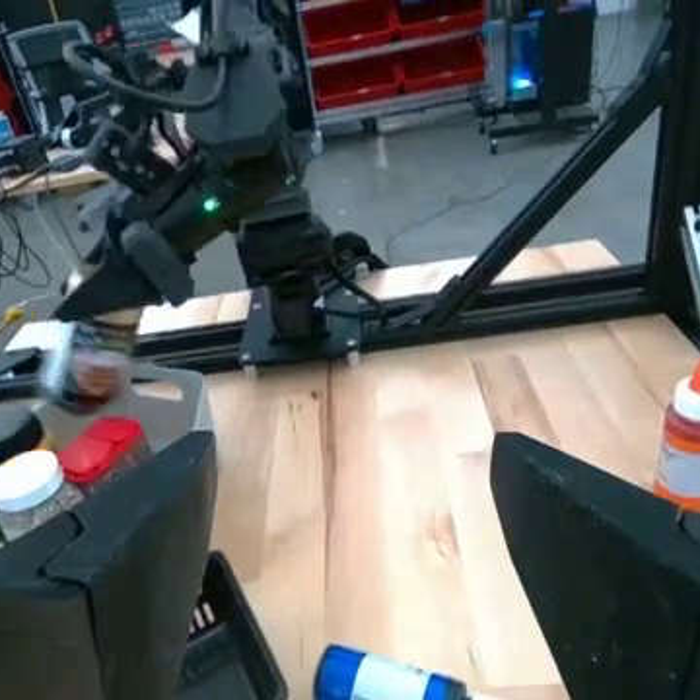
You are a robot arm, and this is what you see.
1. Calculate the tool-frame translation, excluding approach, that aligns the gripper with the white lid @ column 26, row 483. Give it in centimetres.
18.3 left, 15.4 down
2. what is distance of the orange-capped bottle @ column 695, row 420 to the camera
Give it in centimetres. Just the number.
37.1
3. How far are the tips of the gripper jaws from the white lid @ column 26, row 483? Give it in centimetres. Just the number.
34.2
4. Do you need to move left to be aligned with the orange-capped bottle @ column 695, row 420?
Nope
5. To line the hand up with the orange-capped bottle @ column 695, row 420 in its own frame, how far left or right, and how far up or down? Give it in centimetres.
22.3 right, 10.8 down
